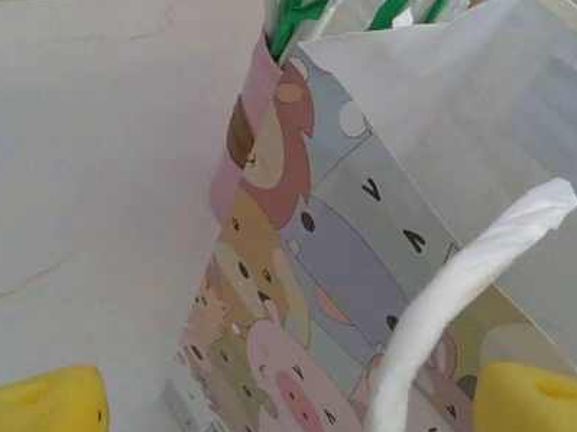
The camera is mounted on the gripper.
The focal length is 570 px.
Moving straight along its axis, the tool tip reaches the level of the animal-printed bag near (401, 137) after 149 mm.
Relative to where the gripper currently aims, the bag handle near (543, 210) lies 34 mm right and 35 mm up.
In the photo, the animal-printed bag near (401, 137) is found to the right of the gripper.
